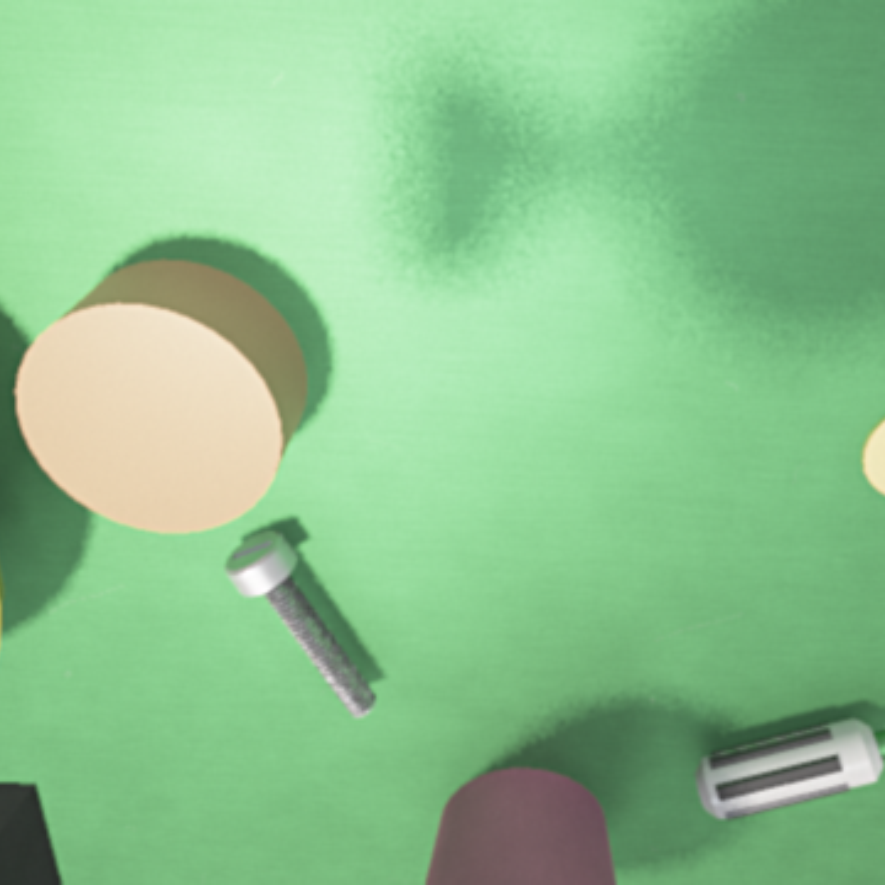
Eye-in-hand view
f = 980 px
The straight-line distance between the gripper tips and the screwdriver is 16.7 cm.
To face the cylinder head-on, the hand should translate 7.2 cm to the left and 1.1 cm up.
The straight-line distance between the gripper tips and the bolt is 13.0 cm.
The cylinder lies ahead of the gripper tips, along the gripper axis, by 9.5 cm.
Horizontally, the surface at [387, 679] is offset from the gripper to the left.
